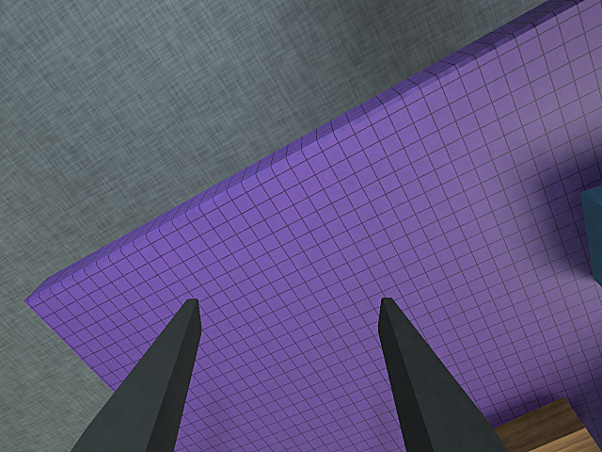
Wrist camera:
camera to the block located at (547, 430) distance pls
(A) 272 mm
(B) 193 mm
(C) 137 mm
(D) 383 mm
(A)
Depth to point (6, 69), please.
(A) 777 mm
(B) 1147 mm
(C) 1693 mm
(A)
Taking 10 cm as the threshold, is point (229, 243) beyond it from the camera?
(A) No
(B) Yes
(B)
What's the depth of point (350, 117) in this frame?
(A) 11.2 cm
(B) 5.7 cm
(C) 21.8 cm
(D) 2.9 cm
(C)
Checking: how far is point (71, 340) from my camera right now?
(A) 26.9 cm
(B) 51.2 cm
(A)
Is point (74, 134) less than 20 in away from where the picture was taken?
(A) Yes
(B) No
(B)
